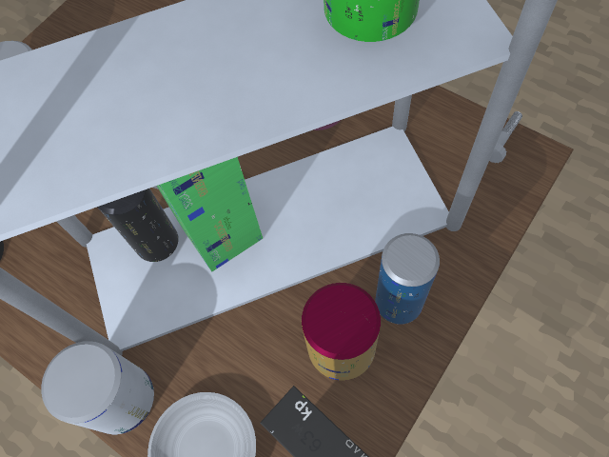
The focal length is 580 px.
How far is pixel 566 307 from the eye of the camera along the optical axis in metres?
1.478

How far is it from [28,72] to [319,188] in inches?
14.26

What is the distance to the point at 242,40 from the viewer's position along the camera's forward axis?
0.442 metres

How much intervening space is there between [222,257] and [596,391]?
1133 mm

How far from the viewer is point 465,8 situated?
44.1 centimetres

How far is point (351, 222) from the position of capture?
691mm

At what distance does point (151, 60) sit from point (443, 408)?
3.921ft

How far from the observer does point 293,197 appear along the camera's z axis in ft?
2.330

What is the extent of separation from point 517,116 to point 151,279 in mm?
490

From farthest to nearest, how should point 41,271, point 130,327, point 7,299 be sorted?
point 41,271 > point 130,327 > point 7,299

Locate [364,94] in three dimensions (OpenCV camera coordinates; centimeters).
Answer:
(4.3, -9.5, 41.3)

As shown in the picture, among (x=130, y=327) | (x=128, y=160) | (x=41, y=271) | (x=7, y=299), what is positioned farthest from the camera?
(x=41, y=271)

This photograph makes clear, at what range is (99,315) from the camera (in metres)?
0.669

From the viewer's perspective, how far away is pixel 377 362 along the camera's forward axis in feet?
2.055

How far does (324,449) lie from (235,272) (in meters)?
0.286

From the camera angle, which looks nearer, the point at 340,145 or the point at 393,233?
the point at 393,233

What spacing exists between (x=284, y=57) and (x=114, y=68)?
0.130 meters

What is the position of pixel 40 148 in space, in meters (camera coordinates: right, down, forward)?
(-0.188, -0.057, 0.411)

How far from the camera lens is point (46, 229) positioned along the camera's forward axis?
2.367 feet

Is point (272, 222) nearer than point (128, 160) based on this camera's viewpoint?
No

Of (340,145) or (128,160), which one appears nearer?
(128,160)

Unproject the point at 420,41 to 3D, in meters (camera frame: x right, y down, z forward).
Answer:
(0.086, -0.139, 0.430)

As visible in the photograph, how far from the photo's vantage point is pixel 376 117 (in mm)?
761
